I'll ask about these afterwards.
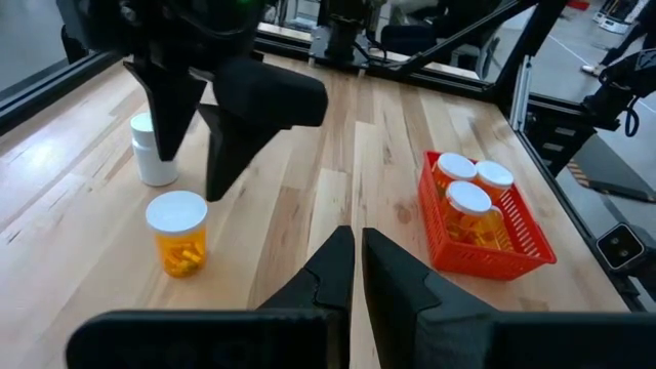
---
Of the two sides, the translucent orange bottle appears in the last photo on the left.
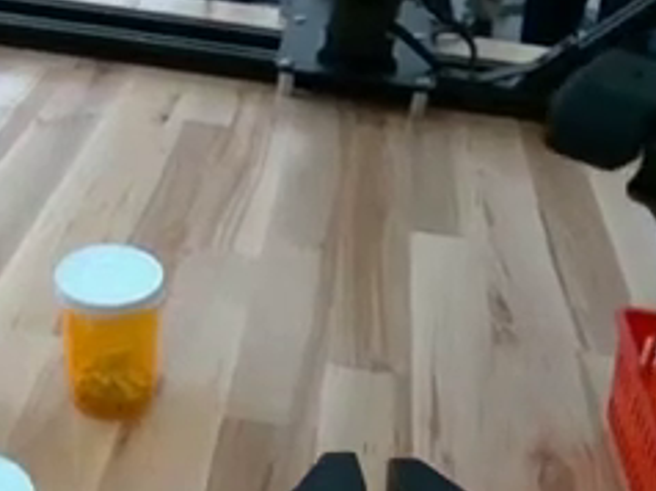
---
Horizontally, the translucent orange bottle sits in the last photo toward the left.
